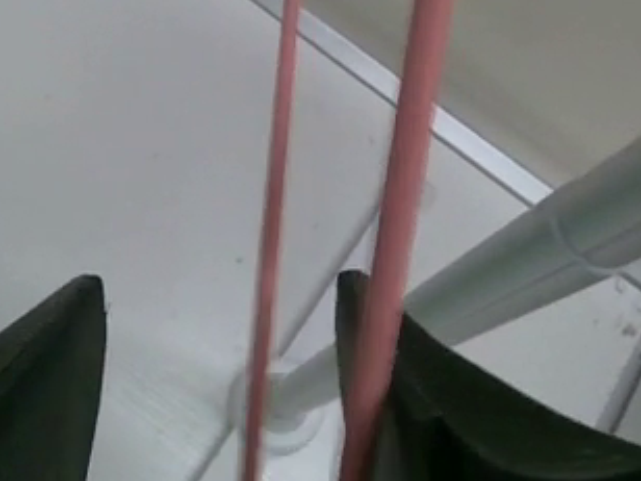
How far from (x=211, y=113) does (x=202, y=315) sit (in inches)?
5.85

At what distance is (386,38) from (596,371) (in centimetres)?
29.0

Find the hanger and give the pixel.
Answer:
[425, 96]

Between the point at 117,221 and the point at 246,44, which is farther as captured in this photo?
the point at 246,44

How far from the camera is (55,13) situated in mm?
579

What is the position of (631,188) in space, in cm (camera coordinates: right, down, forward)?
(5.8, -1.0, 15.9)

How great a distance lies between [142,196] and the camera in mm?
559

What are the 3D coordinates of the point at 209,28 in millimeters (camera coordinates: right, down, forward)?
(-85, -161, 611)

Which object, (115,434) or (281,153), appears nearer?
(115,434)

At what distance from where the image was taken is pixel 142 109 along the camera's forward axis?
0.577 m

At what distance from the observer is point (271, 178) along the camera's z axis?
58.0 centimetres

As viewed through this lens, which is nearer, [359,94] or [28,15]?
[28,15]

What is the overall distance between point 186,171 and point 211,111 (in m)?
0.052

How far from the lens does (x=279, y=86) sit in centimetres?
60.3

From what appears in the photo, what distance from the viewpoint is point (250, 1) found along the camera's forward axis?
0.628m

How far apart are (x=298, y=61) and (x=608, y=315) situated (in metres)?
0.301

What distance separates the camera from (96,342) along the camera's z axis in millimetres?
139

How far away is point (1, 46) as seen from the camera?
0.561 metres
